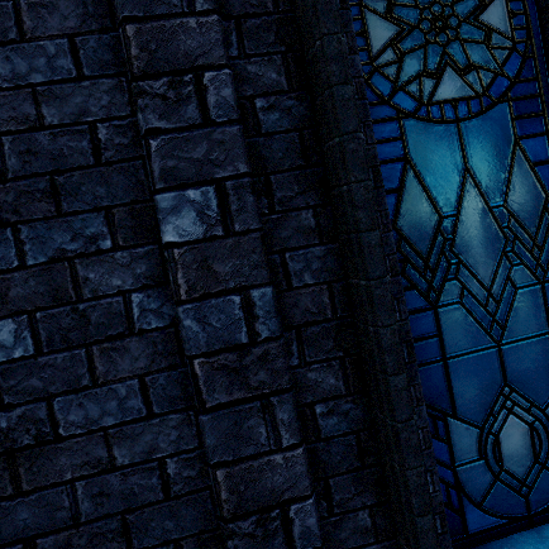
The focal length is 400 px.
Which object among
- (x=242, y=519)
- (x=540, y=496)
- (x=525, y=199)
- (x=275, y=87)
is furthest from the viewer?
(x=540, y=496)

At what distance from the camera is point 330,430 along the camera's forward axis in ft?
6.45

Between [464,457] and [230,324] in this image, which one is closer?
[230,324]

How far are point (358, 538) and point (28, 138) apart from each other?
2.34m

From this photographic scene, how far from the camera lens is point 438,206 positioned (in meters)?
2.30

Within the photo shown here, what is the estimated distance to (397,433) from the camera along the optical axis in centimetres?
172

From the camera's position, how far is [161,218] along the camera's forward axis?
1.75 m

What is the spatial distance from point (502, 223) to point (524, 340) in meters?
0.73

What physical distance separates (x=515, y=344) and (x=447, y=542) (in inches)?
44.8

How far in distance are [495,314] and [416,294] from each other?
0.52 metres

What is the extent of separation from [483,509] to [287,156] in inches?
94.2

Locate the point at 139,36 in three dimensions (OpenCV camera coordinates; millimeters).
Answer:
(-565, -1014, 1661)

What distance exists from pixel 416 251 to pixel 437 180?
437 mm

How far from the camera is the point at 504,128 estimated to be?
7.51ft

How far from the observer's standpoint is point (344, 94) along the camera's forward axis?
154 centimetres

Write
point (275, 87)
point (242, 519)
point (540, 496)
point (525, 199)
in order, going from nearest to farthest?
point (275, 87) → point (242, 519) → point (525, 199) → point (540, 496)

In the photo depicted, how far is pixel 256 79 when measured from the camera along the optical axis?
69.9 inches

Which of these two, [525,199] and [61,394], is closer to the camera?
[61,394]

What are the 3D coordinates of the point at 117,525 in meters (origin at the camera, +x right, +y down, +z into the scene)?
(-0.67, 1.08, 1.93)

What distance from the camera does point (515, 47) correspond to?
88.3 inches

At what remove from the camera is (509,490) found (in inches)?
99.0

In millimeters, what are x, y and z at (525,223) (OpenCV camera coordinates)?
(1542, -317, 2355)

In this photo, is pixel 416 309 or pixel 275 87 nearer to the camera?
pixel 275 87
